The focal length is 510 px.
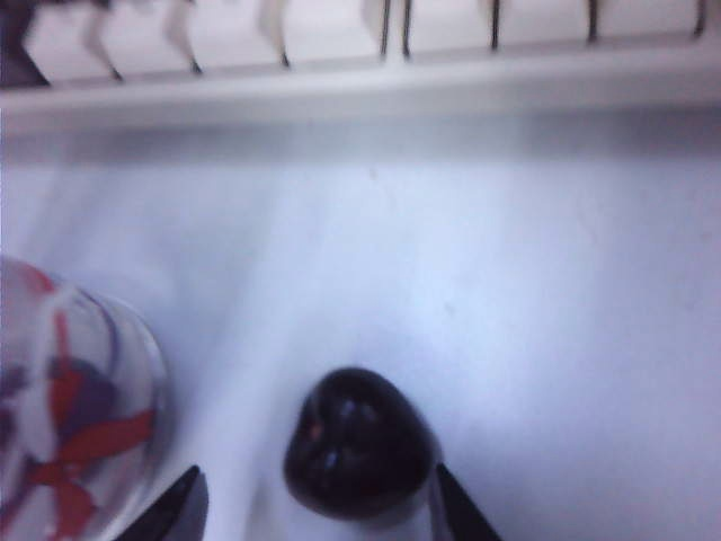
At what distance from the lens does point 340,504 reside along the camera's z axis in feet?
0.328

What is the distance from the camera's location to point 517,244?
0.413 ft

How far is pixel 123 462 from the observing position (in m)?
0.116

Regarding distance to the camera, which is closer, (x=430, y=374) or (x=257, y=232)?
(x=430, y=374)

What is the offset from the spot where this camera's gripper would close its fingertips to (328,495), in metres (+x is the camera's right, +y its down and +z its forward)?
(0.001, 0.007, 0.004)

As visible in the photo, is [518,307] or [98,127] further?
[98,127]

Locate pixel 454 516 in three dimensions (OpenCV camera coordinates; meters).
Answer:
(0.014, 0.039, 0.081)

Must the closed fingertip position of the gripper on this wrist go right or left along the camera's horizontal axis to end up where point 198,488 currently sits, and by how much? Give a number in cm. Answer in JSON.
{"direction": "left", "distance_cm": 1.9}

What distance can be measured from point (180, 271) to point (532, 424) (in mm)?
101

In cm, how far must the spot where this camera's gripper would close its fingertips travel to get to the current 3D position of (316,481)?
0.7

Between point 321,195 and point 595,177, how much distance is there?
0.232 feet

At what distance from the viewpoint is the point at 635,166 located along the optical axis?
125 mm

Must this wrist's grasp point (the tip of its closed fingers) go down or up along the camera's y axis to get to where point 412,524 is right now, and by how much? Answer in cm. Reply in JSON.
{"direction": "down", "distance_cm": 1.9}

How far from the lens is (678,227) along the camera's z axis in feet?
0.388

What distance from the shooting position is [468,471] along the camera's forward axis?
0.370 feet

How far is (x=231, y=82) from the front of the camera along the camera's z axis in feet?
0.410

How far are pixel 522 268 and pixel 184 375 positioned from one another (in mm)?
91

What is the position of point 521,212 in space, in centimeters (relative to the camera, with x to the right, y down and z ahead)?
(3.8, -1.4, 12.8)

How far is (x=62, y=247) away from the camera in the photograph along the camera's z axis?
0.524 feet

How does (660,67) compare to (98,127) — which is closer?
(660,67)

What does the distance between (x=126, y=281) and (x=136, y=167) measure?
38 mm

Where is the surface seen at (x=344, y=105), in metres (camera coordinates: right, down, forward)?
(-0.005, -0.039, 0.123)

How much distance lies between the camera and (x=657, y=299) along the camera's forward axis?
0.114m

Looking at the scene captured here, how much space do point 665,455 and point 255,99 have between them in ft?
0.395

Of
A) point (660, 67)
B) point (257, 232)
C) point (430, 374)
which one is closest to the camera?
point (660, 67)

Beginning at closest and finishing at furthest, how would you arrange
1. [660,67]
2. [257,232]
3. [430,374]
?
[660,67] < [430,374] < [257,232]

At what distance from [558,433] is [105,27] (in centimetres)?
14.4
